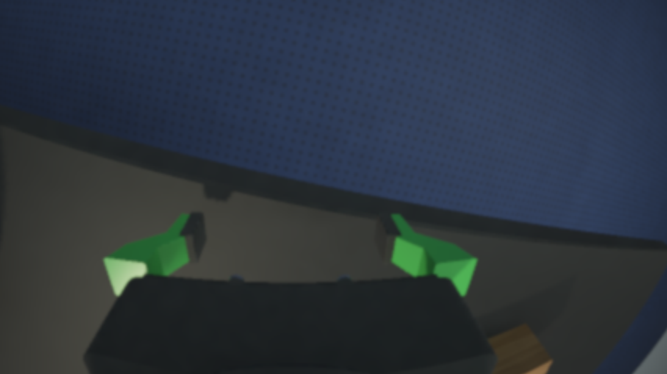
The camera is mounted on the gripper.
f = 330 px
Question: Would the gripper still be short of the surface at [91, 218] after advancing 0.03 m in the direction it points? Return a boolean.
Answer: False

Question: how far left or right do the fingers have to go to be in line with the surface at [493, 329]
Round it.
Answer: 0.15 m right

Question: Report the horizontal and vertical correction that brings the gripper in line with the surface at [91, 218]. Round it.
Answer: 0.11 m left, 0.01 m down

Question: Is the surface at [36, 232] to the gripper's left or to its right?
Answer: Left

